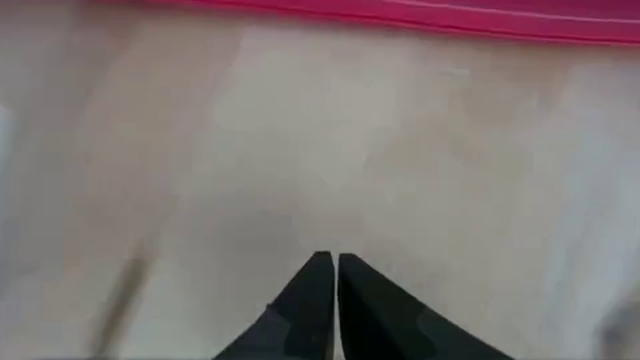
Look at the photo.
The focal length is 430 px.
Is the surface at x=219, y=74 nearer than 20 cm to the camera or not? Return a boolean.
True

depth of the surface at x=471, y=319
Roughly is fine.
It's about 0.13 m away.

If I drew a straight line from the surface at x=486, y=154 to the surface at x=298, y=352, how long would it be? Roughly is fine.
Somewhere around 0.09 m.

